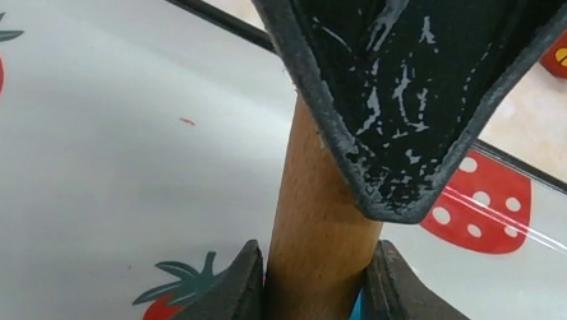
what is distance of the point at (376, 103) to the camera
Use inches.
3 in

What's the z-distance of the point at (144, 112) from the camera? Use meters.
0.21 m

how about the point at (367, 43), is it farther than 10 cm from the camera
no

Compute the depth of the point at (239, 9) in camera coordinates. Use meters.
0.24 m

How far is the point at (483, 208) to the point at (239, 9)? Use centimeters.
13 cm

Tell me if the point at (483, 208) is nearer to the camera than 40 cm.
yes

